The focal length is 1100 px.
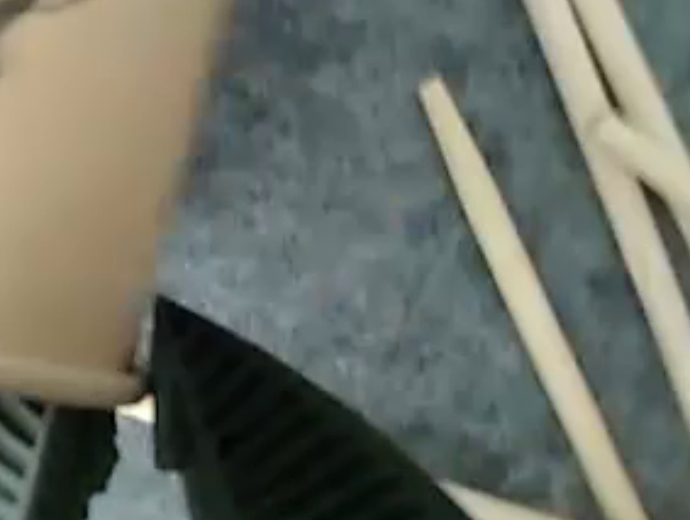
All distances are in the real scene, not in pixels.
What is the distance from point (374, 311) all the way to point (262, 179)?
0.025 metres

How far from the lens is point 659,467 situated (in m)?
0.170

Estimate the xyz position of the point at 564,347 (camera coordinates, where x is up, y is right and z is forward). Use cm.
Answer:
(-1.2, 3.1, 16.2)

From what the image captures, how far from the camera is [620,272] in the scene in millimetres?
161

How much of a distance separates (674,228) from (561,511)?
45mm

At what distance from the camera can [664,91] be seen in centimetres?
15.5

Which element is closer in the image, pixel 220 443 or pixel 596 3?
pixel 220 443

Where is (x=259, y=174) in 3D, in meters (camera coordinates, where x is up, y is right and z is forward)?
(0.012, -0.012, 0.152)

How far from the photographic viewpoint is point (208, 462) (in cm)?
10.6

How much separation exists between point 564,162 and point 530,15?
2.1 centimetres

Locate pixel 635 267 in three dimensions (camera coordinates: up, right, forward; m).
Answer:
(-0.001, 0.040, 0.160)

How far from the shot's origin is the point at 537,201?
0.157 metres

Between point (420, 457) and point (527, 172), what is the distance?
4.5 centimetres

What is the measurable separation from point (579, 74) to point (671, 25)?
0.014 m

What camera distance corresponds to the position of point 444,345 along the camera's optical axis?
0.530ft

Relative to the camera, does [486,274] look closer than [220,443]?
No

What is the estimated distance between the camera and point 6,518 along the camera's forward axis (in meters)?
0.095

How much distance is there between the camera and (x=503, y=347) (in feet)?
0.533

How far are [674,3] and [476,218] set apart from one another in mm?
39

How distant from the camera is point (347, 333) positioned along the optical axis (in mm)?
160
